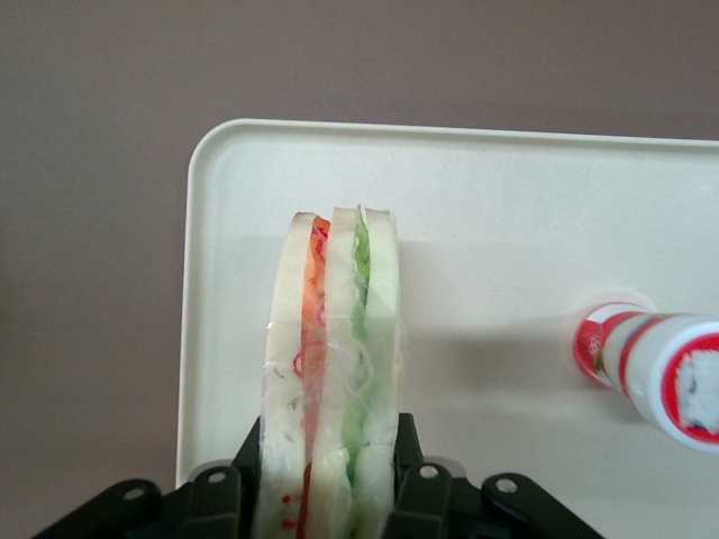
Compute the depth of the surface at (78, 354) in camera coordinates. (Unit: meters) roughly 0.276 meters
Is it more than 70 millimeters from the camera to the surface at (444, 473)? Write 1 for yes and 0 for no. 1
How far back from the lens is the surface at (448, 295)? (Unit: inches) roughly 10.1 inches
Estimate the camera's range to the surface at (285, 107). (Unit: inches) roughly 10.3 inches
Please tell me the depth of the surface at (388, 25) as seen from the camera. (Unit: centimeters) roughly 25.6 centimeters
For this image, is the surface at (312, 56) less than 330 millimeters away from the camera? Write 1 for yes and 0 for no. 1
